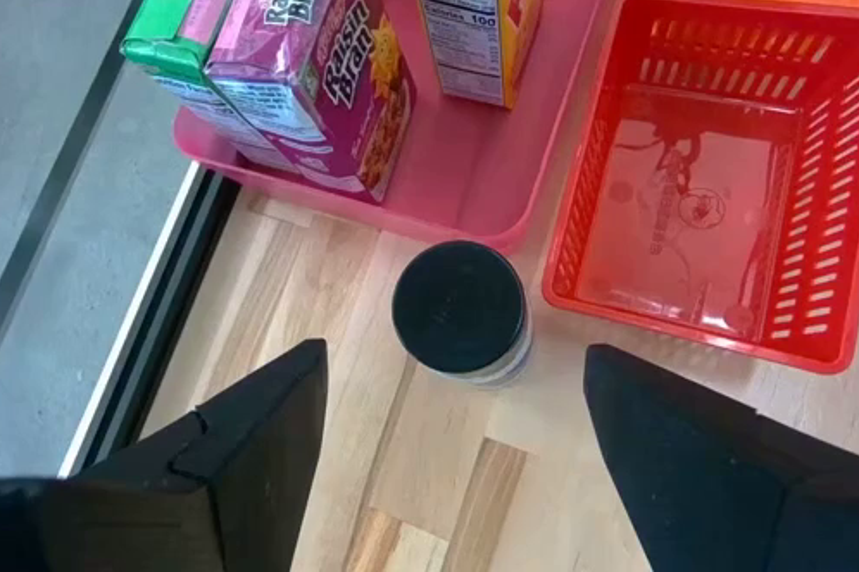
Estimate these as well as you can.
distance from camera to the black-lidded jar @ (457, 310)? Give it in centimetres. 18.2 cm
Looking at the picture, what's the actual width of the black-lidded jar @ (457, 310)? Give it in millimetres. 44 mm
